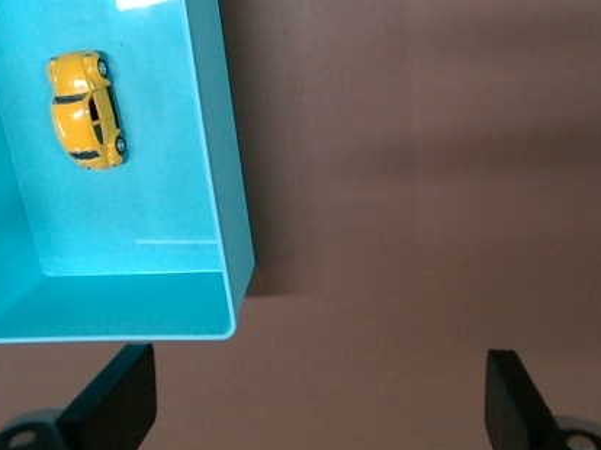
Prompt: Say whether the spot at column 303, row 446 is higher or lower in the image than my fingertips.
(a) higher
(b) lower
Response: b

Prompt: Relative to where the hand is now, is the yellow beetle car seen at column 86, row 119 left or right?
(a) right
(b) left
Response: b

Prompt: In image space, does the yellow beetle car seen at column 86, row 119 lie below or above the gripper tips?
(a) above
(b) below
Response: a

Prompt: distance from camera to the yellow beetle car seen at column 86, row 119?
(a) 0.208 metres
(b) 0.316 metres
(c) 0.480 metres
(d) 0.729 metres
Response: c

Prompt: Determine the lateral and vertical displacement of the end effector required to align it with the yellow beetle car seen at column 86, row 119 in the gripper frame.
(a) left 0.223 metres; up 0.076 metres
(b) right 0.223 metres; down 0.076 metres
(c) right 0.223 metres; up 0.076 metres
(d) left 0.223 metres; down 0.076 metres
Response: a

